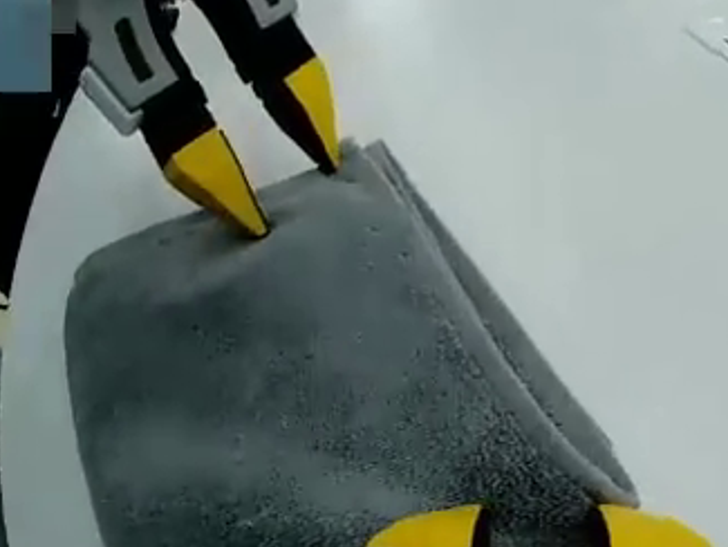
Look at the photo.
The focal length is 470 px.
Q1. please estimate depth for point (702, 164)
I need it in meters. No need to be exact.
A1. Approximately 0.19 m.

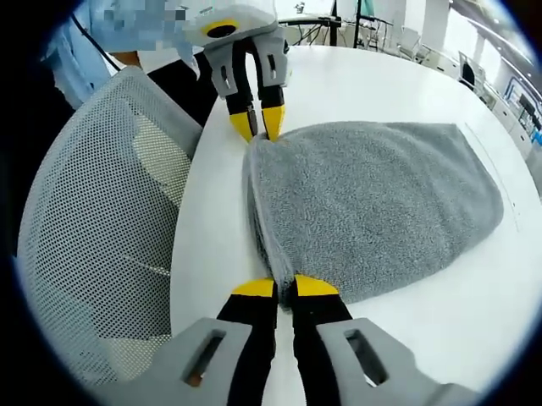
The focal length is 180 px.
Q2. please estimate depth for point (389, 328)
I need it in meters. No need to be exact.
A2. Approximately 0.10 m.

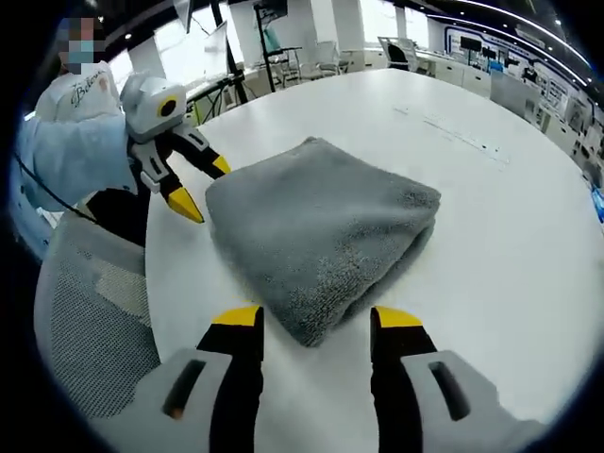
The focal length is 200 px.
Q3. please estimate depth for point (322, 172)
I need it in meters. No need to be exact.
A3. Approximately 0.19 m.

